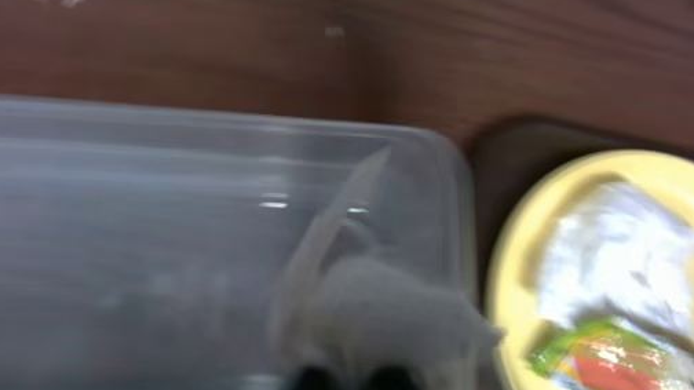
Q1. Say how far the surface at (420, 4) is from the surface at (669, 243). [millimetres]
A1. 208

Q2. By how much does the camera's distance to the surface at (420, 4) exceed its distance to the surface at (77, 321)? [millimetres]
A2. 63

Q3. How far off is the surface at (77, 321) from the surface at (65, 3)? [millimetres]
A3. 194

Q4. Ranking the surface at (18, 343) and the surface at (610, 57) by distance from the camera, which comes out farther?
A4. surface at (610, 57)

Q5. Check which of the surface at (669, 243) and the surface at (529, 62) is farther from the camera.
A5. surface at (529, 62)

